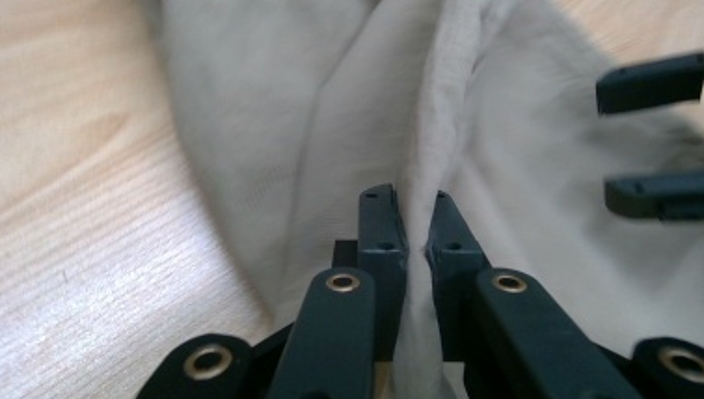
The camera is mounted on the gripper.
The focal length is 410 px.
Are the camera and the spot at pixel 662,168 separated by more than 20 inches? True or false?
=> False
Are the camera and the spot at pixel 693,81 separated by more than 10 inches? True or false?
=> False
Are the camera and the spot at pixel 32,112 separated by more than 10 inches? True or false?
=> False
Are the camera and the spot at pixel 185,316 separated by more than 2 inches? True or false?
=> True
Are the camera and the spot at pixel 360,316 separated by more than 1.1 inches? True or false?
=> True
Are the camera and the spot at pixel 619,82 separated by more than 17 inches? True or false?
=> False
